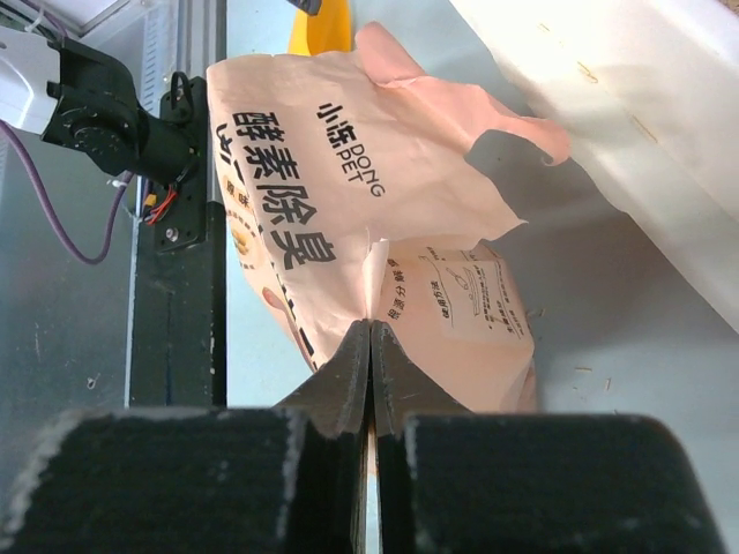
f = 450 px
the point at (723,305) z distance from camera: 168 millimetres
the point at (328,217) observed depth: 196 millimetres
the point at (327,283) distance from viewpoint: 169 millimetres
